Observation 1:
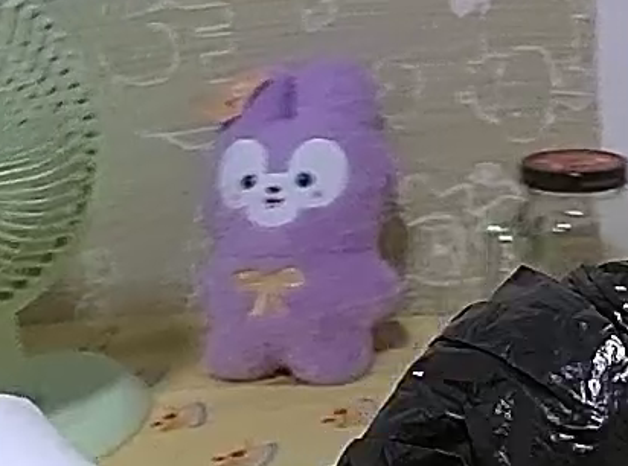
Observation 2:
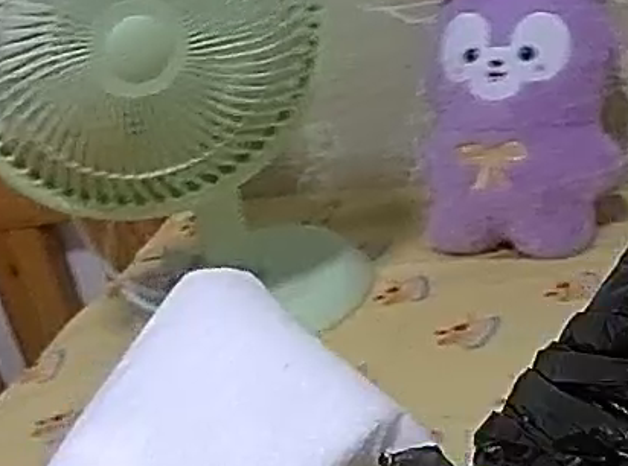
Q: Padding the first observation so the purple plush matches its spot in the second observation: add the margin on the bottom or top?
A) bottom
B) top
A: A
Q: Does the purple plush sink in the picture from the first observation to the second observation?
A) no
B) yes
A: A
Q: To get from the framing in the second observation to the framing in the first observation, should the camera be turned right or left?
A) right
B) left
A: A
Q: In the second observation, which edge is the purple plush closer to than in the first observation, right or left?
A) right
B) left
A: A
